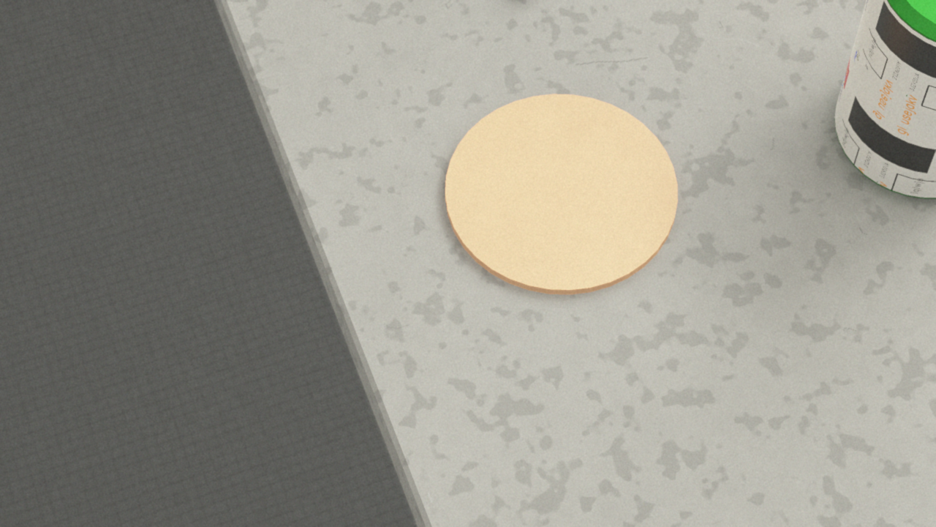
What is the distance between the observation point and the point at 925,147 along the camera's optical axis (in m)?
0.759

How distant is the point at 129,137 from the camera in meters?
1.905

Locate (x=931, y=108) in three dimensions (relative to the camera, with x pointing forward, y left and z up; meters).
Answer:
(0.737, -0.183, 0.061)

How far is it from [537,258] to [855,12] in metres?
0.196

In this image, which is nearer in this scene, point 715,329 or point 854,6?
point 715,329

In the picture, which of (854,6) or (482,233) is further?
(854,6)

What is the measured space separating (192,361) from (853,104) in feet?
3.592

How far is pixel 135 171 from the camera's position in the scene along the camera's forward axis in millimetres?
1885

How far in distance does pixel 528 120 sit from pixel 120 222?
3.633 feet

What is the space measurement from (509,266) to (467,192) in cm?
4.0

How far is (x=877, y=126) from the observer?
2.515 ft

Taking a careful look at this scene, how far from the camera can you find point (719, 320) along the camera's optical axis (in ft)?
2.510

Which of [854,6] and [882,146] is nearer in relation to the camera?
[882,146]

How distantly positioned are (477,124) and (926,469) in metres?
0.238

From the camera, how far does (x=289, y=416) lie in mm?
1745

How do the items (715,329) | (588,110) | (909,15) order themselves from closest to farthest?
(909,15) → (715,329) → (588,110)

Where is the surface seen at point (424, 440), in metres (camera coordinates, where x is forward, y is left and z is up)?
(0.738, 0.017, -0.070)

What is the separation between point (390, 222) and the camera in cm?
78.9

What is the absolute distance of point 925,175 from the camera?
775 mm

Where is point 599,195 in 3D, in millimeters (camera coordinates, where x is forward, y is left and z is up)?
(791, -56, 29)

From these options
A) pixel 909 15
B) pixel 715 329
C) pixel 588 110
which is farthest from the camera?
pixel 588 110

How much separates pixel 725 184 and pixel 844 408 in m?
0.113

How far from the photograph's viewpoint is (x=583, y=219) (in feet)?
2.576
